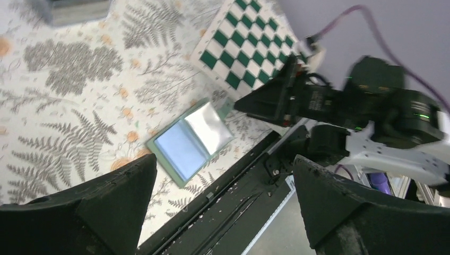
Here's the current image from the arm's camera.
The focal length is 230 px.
In terms of depth, which comes first from the camera: the sage-green folding card holder located at <191, 140> or the green-and-white chequered board located at <242, 50>?
=> Should be the sage-green folding card holder.
What does the sage-green folding card holder located at <191, 140> measure across (mm)? A rough figure will do.
=> Probably around 104 mm.
Checking: how far is the green-and-white chequered board located at <242, 50> from the sage-green folding card holder located at <191, 140> (mm)? A rough figure will do.
=> Straight line: 282 mm.
